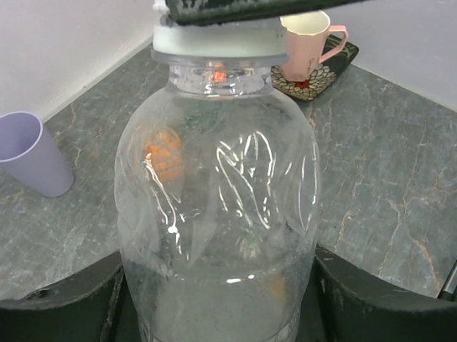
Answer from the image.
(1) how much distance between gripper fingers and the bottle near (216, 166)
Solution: About 7.3 centimetres from the bottle near (216, 166).
